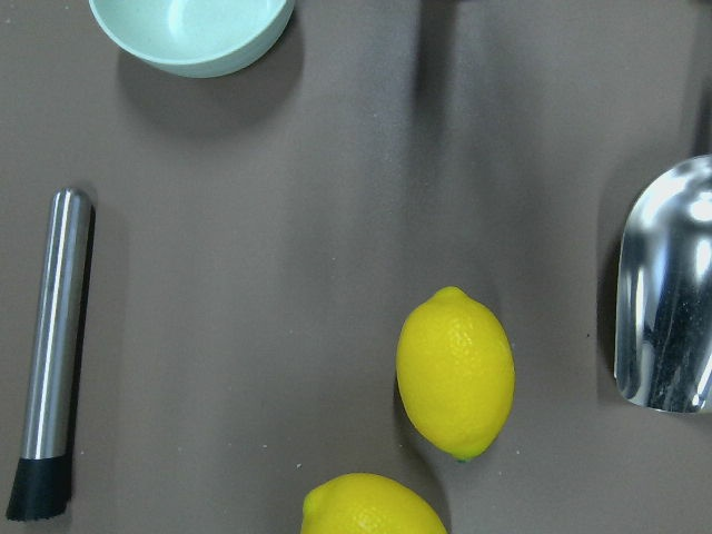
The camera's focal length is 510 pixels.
Estimate, in the real 3D scene, the distance from the scoop at x=669, y=288 to pixel x=357, y=111.
~225 millimeters
Compute the norm of the vector from pixel x=62, y=379 to pixel x=284, y=443.
~146 millimeters
How far is it from pixel x=553, y=317 over to pixel x=692, y=282?
~82 millimeters
how far apart pixel x=217, y=17 and pixel x=154, y=190
~132 millimeters
How far does the camera sit from the scoop at x=669, y=288?
~305 millimeters
How far is pixel x=62, y=379 from where the picture was taken?
~325 millimeters
So which is further, pixel x=692, y=282 or pixel x=217, y=17?
pixel x=217, y=17
